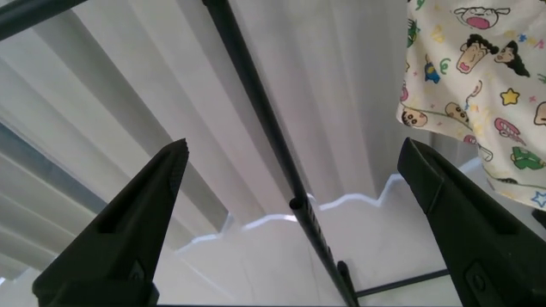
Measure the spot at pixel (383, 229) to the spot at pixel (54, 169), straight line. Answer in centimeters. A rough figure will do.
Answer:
roughly 135cm
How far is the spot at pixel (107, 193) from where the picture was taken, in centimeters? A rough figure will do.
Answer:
roughly 110cm
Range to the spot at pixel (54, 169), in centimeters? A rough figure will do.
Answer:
roughly 111cm
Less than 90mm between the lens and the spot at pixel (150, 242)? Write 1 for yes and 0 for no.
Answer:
0
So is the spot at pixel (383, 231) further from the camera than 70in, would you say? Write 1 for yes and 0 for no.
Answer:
0
